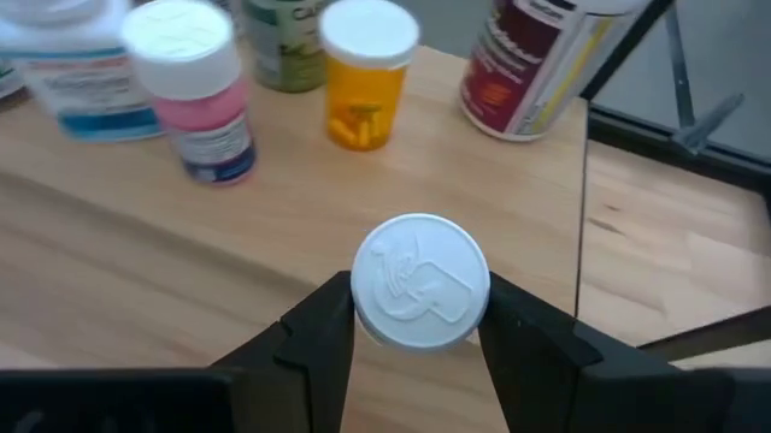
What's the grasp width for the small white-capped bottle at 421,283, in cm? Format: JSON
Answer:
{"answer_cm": 3.3}
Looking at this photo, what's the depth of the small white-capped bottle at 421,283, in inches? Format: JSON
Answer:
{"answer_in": 3.6}
